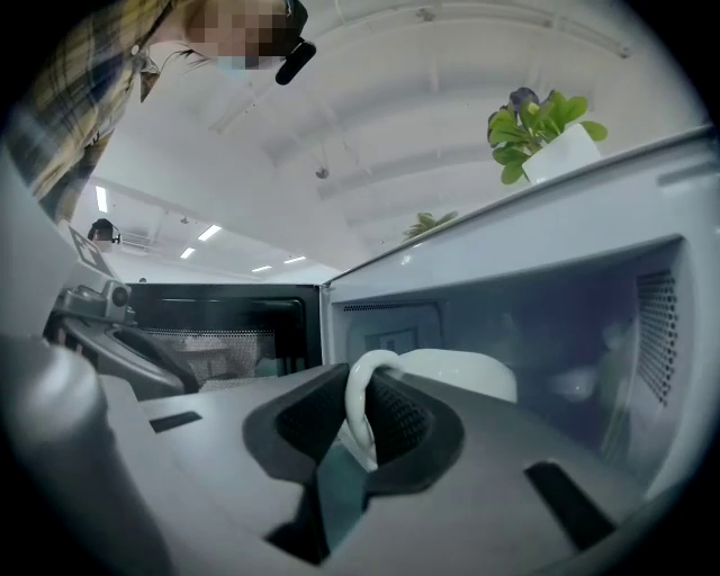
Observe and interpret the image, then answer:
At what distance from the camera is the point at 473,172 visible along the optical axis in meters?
2.790

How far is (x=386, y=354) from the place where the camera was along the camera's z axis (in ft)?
0.327

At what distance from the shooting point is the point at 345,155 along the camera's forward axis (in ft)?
8.490

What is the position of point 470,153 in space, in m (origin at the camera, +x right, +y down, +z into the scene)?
(2.061, -2.456, 2.391)

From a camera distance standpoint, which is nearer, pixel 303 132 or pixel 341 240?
pixel 303 132

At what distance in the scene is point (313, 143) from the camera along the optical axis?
2.260 m

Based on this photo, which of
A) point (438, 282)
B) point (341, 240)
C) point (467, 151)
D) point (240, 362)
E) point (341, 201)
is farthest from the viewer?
point (341, 240)

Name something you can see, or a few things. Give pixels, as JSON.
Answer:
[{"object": "white cup", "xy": [456, 377]}]

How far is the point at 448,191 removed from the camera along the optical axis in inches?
134.26

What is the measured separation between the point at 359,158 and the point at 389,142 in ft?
2.011

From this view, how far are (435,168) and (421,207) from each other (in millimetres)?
1218

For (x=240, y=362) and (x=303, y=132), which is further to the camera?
(x=303, y=132)

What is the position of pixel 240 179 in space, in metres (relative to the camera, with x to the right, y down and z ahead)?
(-1.860, -1.602, 2.028)

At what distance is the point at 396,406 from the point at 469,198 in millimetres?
4851

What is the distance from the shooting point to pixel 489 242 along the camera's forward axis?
6.7 centimetres

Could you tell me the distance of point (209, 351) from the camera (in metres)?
0.178

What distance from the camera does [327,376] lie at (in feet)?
0.282

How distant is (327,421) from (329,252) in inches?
172.40
